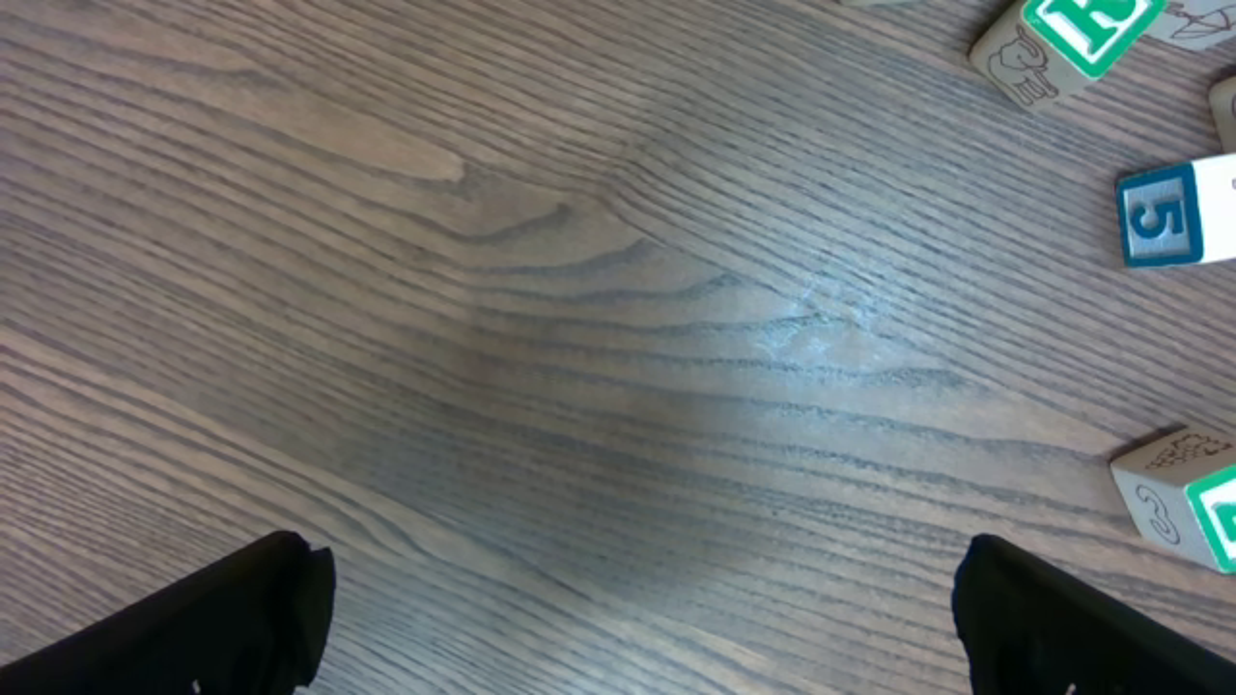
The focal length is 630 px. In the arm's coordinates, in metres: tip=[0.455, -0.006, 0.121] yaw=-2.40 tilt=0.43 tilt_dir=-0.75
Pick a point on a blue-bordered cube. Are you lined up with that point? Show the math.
Blue-bordered cube: pixel (1179, 199)
Going straight down, the gripper lands at: (629, 435)
Gap right in the image ≈ 0.162 m
Gap up in the image ≈ 0.078 m
Image right, in the arm's axes = (cos(yaw), sin(yaw)) = (cos(-2.40), sin(-2.40)) = (-0.737, -0.675)
Image up, in the arm's axes = (-sin(yaw), cos(yaw)) = (0.675, -0.737)
Move = gap right × image right + gap up × image up = 0.162 × (-0.737, -0.675) + 0.078 × (0.675, -0.737) = (-0.067, -0.167) m
Target = tip + move = (0.455, -0.006) + (-0.067, -0.167) = (0.388, -0.173) m
Length of the move = √((-0.067)² + (-0.167)²) = 0.180 m
Lined up (within 0.02 m)? 0.180 ≥ 0.02, so no
